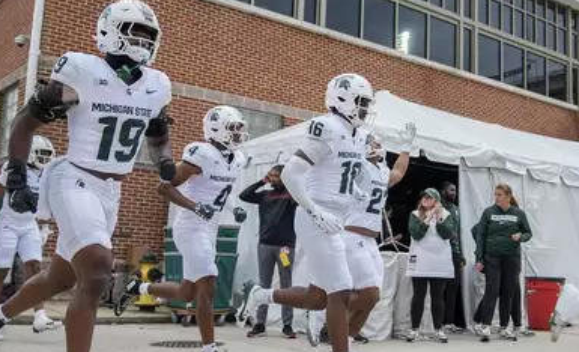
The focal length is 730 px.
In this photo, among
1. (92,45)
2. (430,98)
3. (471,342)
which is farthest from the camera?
(430,98)

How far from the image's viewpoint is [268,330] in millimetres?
9471

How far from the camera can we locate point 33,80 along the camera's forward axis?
11.5 meters

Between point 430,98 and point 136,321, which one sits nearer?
point 136,321

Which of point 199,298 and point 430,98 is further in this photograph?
point 430,98

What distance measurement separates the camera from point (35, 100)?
148 inches

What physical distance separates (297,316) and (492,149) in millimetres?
3803

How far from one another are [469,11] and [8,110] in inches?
447

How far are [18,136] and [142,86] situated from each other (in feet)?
2.24

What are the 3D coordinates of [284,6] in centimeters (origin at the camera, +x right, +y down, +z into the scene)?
(-9, -345, 1485)

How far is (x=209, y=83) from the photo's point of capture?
13363 millimetres

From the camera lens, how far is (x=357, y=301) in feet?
17.7

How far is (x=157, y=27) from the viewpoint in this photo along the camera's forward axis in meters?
3.96

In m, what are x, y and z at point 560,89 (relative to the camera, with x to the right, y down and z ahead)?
(7.74, -2.47, 20.65)

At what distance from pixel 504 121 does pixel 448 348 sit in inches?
461

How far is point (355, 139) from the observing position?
5173 millimetres

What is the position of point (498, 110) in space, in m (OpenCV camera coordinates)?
(5.33, -1.67, 18.45)

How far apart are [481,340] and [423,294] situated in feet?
2.94

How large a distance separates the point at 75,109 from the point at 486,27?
16387 mm

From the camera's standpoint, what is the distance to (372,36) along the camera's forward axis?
53.2ft

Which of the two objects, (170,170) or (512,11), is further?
(512,11)

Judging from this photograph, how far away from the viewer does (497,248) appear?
29.8 feet

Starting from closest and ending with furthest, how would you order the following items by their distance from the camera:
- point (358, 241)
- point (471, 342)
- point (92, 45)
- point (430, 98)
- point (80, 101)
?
1. point (80, 101)
2. point (358, 241)
3. point (471, 342)
4. point (92, 45)
5. point (430, 98)
